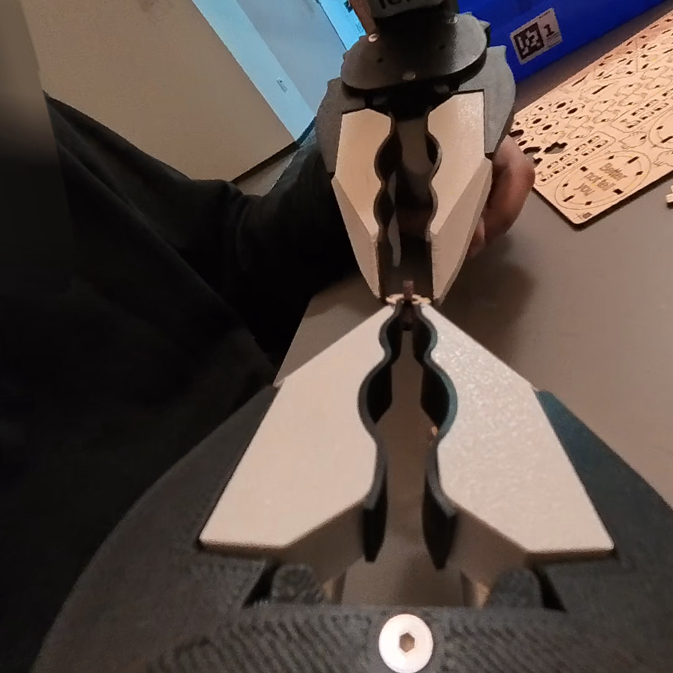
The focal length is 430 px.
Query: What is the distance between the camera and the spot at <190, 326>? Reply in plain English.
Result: Maybe 364 mm.
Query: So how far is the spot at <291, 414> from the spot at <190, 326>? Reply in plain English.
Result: That's roughly 293 mm.
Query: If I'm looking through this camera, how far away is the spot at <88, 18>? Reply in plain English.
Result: The depth is 3856 mm.
